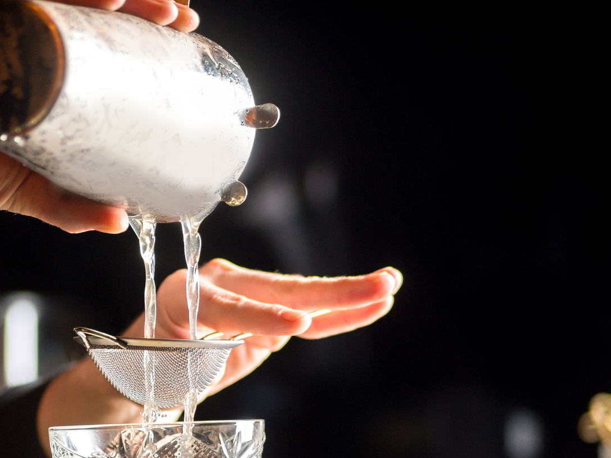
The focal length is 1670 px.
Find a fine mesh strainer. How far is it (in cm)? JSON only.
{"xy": [157, 365], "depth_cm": 87.8}
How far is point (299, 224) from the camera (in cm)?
239.1
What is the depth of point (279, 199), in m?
2.39
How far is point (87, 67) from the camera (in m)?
0.77
